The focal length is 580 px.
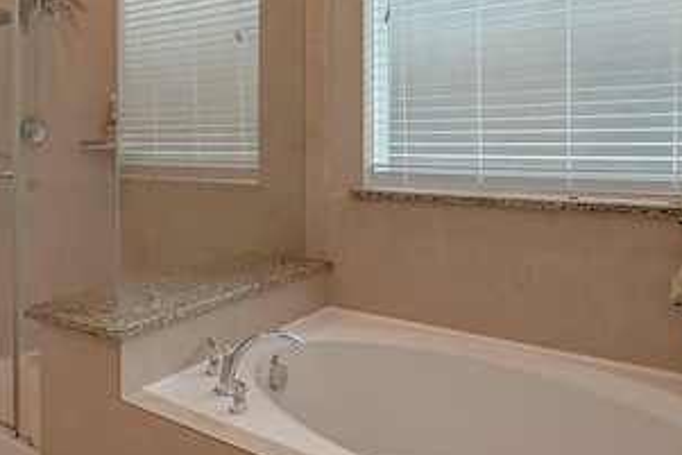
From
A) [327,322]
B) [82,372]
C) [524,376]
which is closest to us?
[82,372]

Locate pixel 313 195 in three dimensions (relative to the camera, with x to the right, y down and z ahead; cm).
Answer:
(-12, -13, 219)

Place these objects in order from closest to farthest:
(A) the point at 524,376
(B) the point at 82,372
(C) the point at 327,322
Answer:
1. (B) the point at 82,372
2. (A) the point at 524,376
3. (C) the point at 327,322

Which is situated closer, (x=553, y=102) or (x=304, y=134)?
(x=553, y=102)

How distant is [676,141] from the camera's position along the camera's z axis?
5.36 ft

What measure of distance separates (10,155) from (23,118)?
138mm

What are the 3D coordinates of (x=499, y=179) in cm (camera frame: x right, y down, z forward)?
(48, -16, 187)

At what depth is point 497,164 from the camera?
1.86m

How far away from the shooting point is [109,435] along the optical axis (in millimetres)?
1425

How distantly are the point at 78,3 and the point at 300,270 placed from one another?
1160 mm

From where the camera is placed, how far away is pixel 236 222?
79.9 inches

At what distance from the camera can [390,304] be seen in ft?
6.82

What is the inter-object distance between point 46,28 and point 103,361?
1.13m

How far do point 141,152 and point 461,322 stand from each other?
1.14 meters

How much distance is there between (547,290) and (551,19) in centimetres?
79

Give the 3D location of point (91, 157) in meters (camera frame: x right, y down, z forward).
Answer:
(-0.83, -0.23, 1.80)

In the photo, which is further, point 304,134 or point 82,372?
point 304,134

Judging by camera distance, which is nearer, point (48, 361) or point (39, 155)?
point (48, 361)

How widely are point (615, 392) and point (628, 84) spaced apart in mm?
806

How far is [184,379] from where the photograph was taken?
1.50 m

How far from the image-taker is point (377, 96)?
2037mm

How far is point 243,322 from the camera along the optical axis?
5.84 feet

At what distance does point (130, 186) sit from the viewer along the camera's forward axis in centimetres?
162
